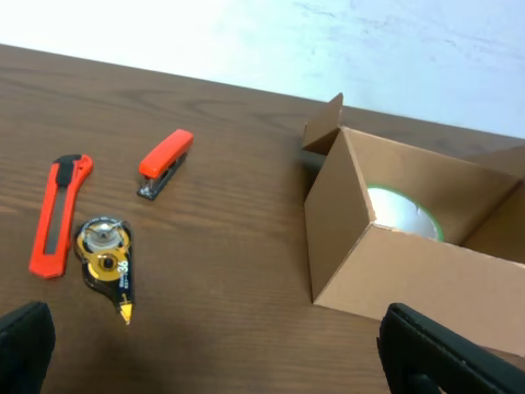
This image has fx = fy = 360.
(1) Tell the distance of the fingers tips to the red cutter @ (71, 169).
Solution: 28.9 centimeters, roughly.
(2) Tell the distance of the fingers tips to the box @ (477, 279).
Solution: 23.7 centimeters, roughly.
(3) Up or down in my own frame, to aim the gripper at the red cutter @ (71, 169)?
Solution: It's down.
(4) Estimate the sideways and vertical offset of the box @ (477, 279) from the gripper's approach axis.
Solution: Shift 18.3 centimeters to the right and 8.6 centimeters down.
